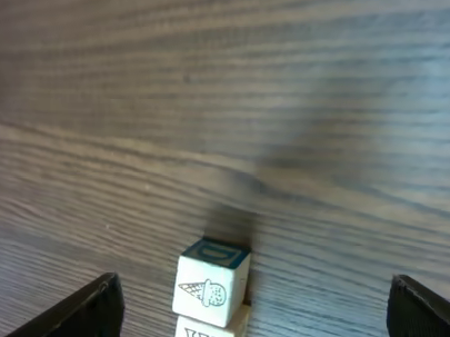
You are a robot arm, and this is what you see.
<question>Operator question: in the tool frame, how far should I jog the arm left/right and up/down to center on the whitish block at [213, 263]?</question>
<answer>left by 0.8 in / down by 1.8 in</answer>
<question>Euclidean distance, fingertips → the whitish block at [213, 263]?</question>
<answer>3.2 in</answer>
